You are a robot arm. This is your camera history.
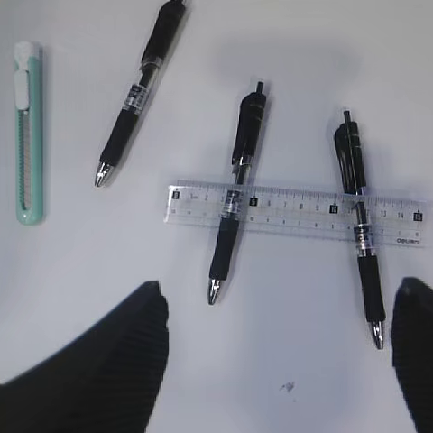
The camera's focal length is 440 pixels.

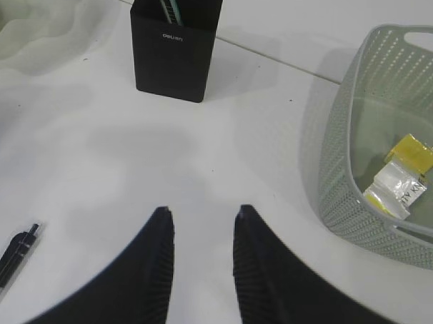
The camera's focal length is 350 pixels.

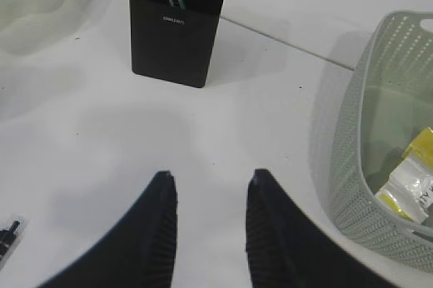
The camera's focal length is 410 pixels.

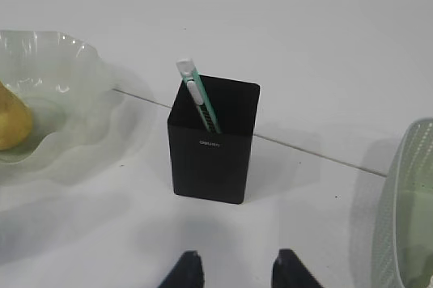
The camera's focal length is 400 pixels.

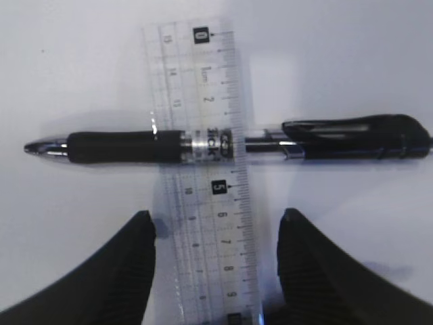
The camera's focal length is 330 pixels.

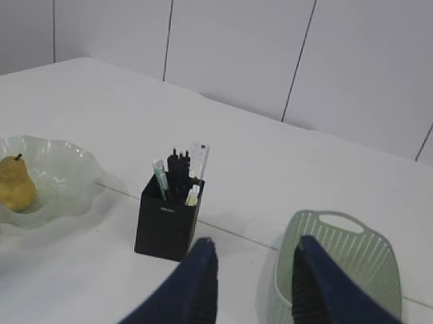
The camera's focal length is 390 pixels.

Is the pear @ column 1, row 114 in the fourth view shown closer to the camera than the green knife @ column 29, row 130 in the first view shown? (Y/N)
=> N.
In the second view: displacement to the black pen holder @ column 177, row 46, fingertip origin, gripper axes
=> Left: 1.8 cm, then up: 2.2 cm, then forward: 22.4 cm.
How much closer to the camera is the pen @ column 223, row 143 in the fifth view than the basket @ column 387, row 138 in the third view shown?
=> 28.6 cm.
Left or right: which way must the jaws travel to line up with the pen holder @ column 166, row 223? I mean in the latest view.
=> Left.
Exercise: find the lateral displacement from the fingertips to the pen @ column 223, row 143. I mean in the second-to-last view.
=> Right: 0.3 cm.
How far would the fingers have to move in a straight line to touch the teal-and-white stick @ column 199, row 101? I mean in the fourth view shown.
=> 29.2 cm.
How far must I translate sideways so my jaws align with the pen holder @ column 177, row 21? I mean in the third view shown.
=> Left: 2.2 cm.
